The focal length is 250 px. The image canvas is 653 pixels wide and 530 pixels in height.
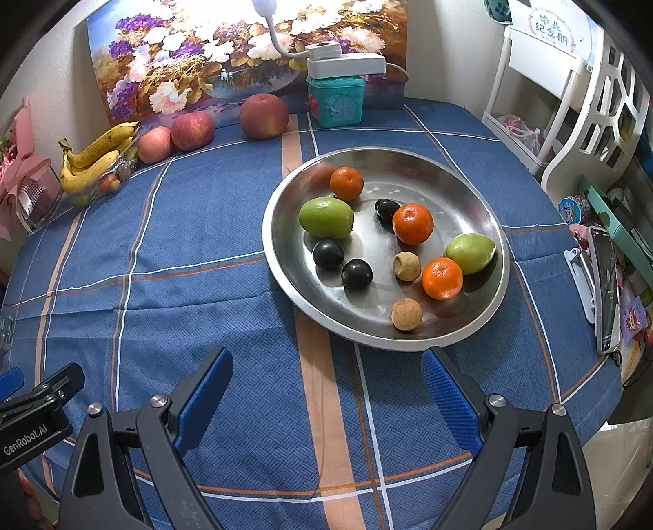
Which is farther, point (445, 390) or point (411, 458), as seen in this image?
point (411, 458)

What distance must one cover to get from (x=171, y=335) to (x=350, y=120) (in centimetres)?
38.3

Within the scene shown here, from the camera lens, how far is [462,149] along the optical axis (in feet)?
1.06

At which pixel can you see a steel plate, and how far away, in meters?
(469, 192), 0.232 meters

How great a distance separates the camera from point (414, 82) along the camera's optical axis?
397mm

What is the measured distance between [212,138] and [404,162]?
0.31 metres

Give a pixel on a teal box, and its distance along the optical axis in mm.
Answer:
(337, 100), 301 mm

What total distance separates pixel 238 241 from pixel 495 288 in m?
0.24

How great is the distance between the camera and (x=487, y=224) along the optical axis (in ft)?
0.71

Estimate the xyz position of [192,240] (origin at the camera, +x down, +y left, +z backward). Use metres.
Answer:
(-0.043, 0.145, -0.242)

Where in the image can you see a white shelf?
(575, 103)

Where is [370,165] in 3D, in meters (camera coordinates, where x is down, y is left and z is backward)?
(-0.135, -0.053, -0.268)

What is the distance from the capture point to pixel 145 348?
0.18 meters

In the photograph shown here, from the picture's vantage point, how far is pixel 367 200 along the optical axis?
0.26 metres

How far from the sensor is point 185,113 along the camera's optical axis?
1.081 ft

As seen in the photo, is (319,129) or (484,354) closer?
(484,354)

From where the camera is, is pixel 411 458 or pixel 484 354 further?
pixel 484 354

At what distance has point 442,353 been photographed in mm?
98

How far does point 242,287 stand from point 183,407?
0.16m

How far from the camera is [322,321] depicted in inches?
6.56

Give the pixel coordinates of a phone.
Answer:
(606, 285)
